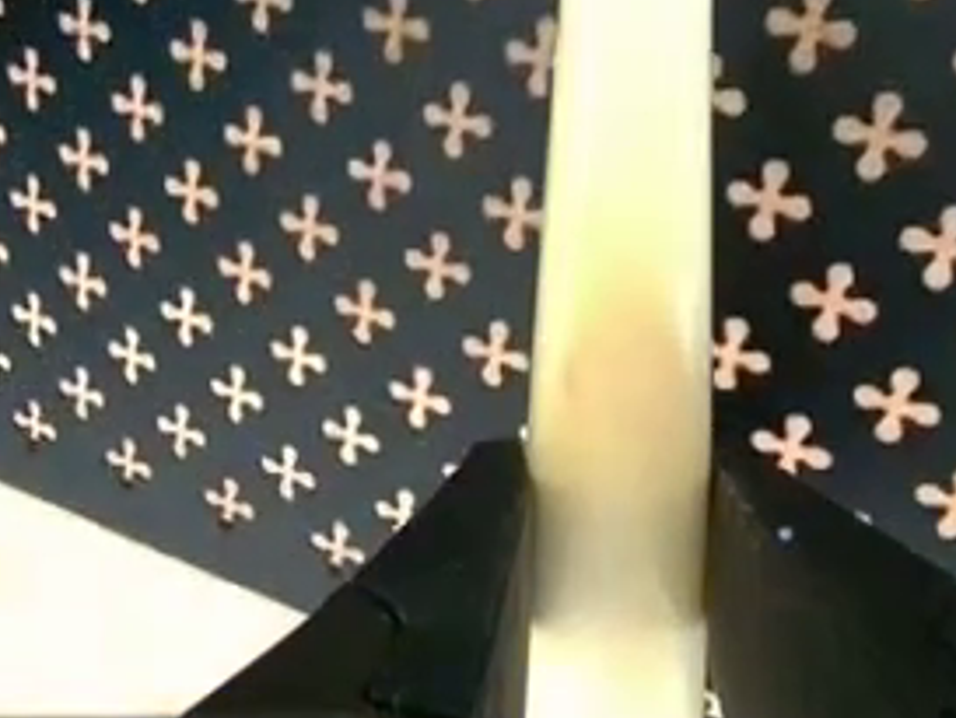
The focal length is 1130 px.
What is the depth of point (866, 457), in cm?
10.7
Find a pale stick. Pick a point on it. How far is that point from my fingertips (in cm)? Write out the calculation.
Where the fingertips would meet: pixel (604, 485), depth ≈ 10.9 cm
Pale stick: pixel (618, 359), depth ≈ 9.9 cm
Ahead = object depth - fingertip depth = 9.9 - 10.9 = -1.0 cm
Right of the fingertips ≈ 0.0 cm
Down from the fingertips ≈ -1.3 cm
Straight-line distance = √(ahead² + right² + down²) = √((-1.0)² + 0.0² + (-1.3)²) = 1.6 cm
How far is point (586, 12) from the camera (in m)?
0.100
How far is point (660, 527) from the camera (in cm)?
10.0
